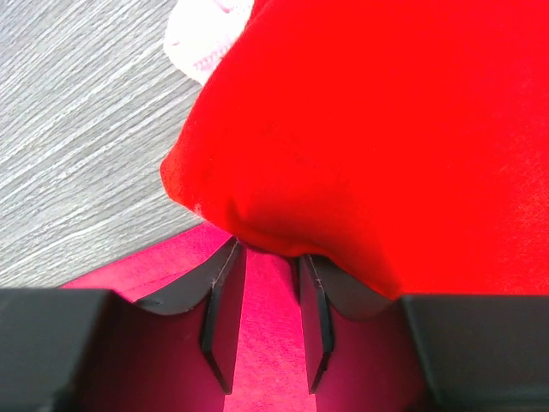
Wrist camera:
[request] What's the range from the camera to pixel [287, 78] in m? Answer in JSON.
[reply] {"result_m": 0.10}
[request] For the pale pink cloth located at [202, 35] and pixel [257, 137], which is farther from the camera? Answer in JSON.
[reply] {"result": "pale pink cloth located at [202, 35]"}
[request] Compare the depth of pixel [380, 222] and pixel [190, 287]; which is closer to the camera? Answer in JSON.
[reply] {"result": "pixel [190, 287]"}
